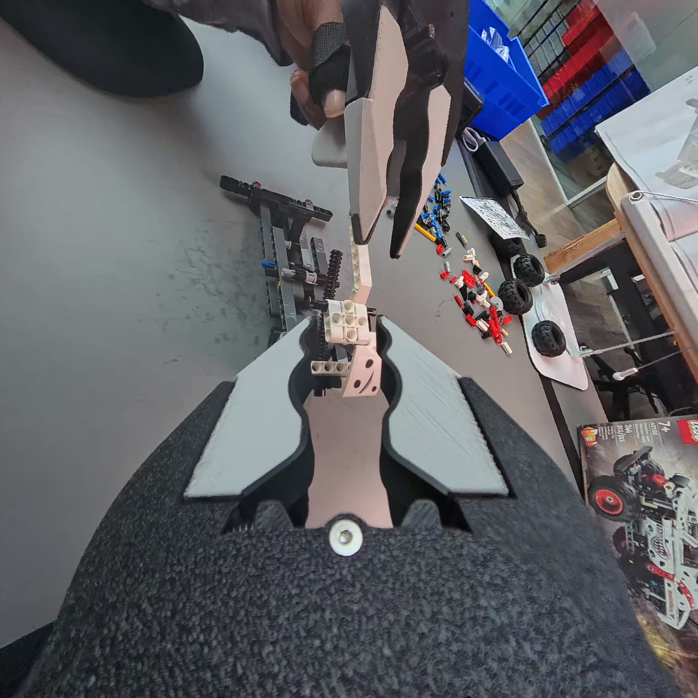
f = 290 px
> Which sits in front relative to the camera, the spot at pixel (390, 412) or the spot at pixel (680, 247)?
For the spot at pixel (390, 412) versus the spot at pixel (680, 247), closer to the camera is the spot at pixel (390, 412).
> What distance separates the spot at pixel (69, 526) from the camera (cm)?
The distance between the lens and the spot at pixel (69, 526) is 14.2 cm.
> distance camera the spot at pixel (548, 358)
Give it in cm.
The distance between the lens and the spot at pixel (548, 358) is 45.1 cm.
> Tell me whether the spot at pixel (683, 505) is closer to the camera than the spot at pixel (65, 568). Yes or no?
No.
